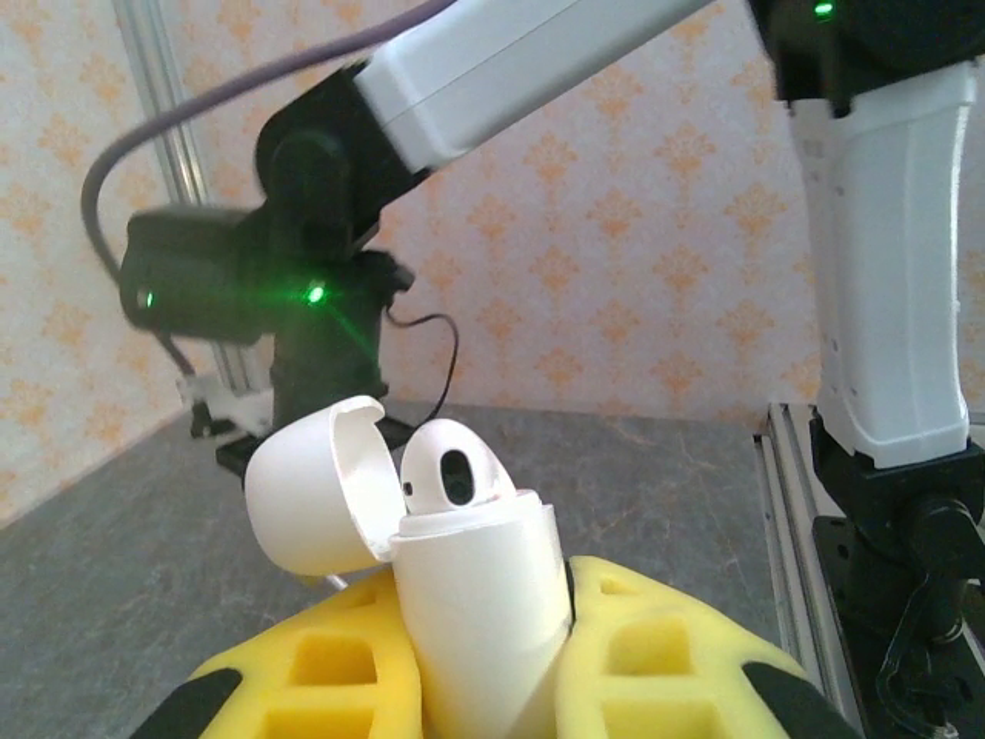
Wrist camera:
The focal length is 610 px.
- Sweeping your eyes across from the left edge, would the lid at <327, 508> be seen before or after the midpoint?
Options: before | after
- before
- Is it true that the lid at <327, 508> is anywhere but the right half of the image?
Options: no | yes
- yes
